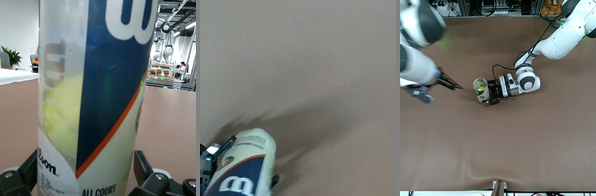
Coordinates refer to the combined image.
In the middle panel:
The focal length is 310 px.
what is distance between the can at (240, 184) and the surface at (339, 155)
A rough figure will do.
about 225 millimeters
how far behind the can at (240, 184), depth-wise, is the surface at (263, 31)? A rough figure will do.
about 117 millimeters
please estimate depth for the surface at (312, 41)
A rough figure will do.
about 481 millimeters
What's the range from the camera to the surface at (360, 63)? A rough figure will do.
about 488 millimeters
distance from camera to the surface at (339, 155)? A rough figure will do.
about 539 millimeters
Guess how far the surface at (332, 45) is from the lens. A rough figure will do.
about 481 millimeters
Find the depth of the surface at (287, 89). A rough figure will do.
about 504 millimeters
